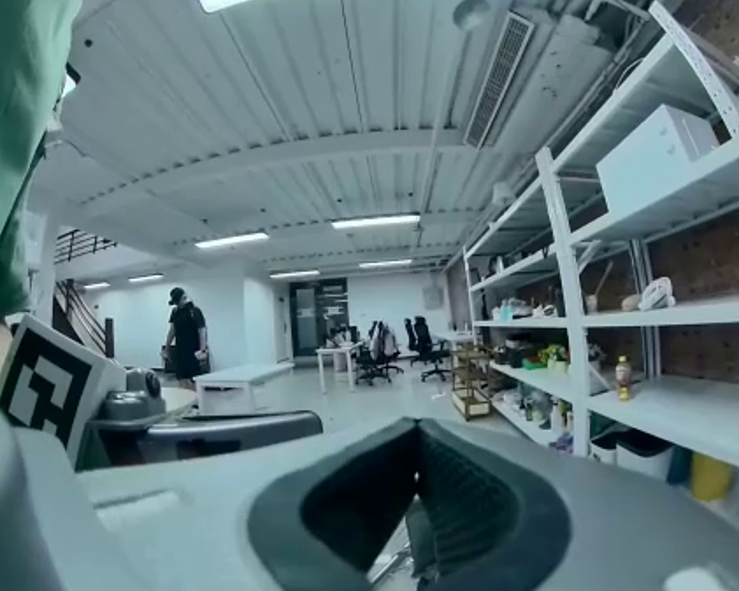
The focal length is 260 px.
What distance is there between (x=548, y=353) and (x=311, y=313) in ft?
15.237

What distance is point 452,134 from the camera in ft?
7.056

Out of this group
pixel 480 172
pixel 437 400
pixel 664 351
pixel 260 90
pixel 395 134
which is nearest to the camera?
pixel 664 351

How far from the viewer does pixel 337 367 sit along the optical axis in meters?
5.200

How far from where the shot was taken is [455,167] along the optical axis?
2.856m

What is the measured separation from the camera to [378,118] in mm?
2104

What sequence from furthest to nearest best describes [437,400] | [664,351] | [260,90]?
[437,400]
[260,90]
[664,351]

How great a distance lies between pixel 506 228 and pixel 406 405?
2.437 m

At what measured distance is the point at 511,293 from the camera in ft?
9.827

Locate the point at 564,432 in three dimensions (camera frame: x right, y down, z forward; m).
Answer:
(1.260, 0.944, 1.346)

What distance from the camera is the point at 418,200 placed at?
12.070 ft

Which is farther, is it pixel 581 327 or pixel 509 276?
pixel 509 276

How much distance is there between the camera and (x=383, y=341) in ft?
15.713

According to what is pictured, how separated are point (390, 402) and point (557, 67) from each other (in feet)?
12.760

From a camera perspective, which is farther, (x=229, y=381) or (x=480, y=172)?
(x=480, y=172)

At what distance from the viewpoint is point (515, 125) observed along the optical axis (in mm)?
1650

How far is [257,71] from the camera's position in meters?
1.523

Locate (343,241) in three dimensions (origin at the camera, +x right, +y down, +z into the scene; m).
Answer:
(-0.507, -1.017, 4.947)

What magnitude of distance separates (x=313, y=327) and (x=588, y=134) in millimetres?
5375

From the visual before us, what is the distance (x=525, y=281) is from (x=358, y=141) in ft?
7.329

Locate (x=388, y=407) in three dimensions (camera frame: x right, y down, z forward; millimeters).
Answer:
(216, 1443, 3249)

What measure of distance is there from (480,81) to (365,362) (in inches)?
173.84
